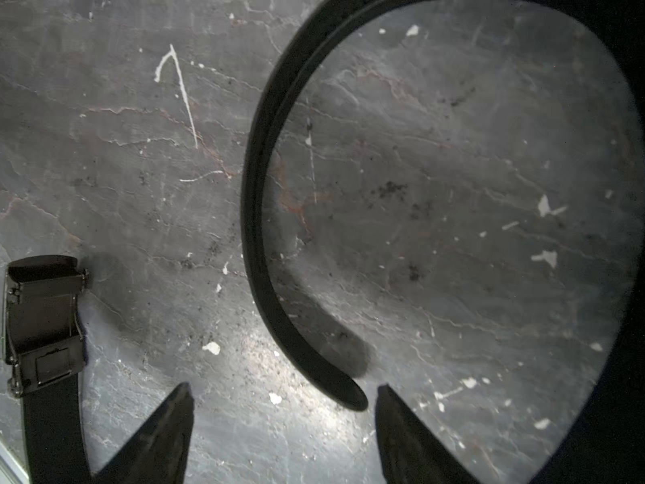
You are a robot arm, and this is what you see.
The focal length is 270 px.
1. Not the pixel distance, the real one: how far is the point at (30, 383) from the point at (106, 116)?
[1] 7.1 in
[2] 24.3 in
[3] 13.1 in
1
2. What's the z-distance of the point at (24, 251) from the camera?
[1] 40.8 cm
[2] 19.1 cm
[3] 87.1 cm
2
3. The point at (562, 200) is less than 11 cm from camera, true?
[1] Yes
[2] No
2
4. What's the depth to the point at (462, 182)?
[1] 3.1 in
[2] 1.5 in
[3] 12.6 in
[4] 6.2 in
4
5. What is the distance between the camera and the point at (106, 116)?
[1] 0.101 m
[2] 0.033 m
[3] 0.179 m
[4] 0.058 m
3
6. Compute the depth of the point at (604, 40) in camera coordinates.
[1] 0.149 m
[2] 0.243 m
1
